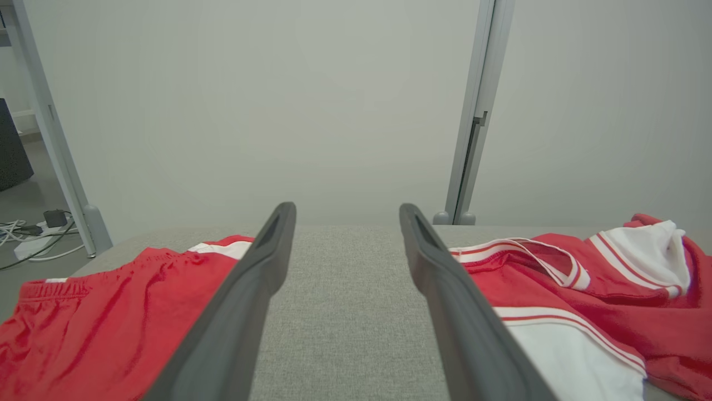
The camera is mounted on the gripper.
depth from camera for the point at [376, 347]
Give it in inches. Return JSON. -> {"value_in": 9.0}
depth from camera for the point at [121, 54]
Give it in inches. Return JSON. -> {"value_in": 22.8}
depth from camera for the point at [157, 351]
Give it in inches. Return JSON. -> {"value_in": 8.0}
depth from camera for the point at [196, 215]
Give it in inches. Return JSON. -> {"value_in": 29.3}
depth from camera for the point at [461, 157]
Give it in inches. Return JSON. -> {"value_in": 26.8}
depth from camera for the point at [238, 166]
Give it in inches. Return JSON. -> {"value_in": 27.1}
